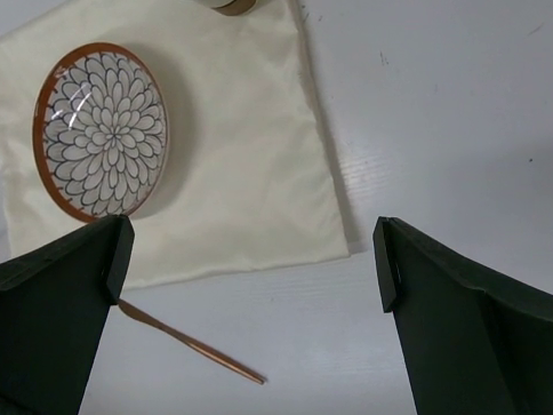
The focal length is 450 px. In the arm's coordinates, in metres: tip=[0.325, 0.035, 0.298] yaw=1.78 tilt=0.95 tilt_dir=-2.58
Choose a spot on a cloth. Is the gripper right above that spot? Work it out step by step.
Cloth: pixel (243, 199)
Spot straight below the gripper: (401, 187)
Gap right in the image ≈ -0.158 m
Gap up in the image ≈ -0.017 m
Image right, in the arm's axes = (cos(yaw), sin(yaw)) = (cos(1.78), sin(1.78)) = (-0.208, 0.978)
Image up, in the arm's axes = (-sin(yaw), cos(yaw)) = (-0.978, -0.208)
Move = gap right * image right + gap up * image up = -0.158 * (-0.208, 0.978) + (-0.017) * (-0.978, -0.208) = (0.049, -0.151) m
Goal = tip + move = (0.325, 0.035) + (0.049, -0.151) = (0.374, -0.116) m
Distance to move = sqrt(0.049^2 + (-0.151)^2) = 0.159 m
Lined up (within 0.02 m)? 0.159 >= 0.02, so no
